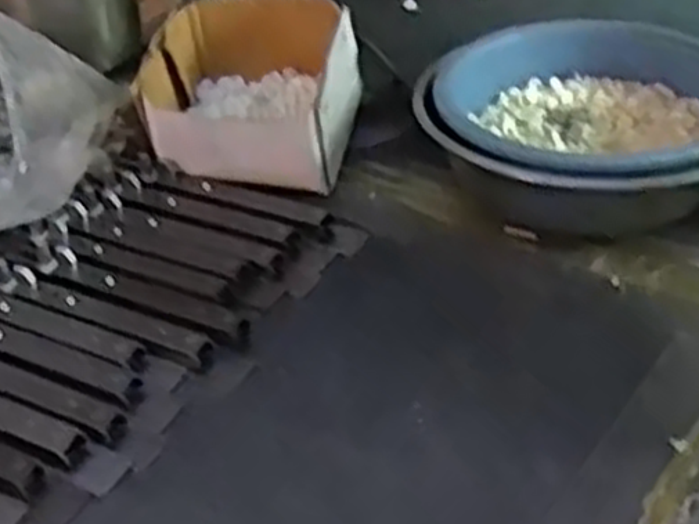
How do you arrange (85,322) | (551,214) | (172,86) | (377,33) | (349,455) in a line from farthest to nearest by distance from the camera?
(377,33) → (172,86) → (551,214) → (85,322) → (349,455)

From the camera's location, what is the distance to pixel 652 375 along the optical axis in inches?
22.65

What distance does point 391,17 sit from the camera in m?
0.997

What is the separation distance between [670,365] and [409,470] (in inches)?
6.23

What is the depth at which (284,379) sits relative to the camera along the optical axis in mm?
576

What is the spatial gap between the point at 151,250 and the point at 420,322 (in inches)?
6.99

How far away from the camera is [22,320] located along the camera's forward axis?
2.003 feet

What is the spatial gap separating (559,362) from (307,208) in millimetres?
197

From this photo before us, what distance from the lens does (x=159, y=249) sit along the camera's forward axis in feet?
2.203

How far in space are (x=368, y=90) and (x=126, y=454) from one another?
0.385 metres

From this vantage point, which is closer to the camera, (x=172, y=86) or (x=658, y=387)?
(x=658, y=387)

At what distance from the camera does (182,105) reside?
777mm

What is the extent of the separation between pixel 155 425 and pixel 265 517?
8.6cm

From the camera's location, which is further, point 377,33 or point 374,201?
point 377,33

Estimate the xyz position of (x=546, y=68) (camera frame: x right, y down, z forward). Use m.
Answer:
(0.143, -0.141, 0.779)

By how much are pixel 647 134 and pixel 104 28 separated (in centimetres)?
45.9

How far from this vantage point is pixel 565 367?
23.25 inches

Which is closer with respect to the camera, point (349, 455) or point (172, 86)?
point (349, 455)

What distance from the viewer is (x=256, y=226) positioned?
2.238 feet

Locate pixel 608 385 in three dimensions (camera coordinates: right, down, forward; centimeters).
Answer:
(13.6, 6.5, 57.4)

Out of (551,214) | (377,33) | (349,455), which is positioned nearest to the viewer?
(349,455)

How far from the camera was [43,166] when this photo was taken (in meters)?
0.670

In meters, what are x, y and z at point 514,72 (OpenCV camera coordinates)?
(0.119, -0.138, 0.775)
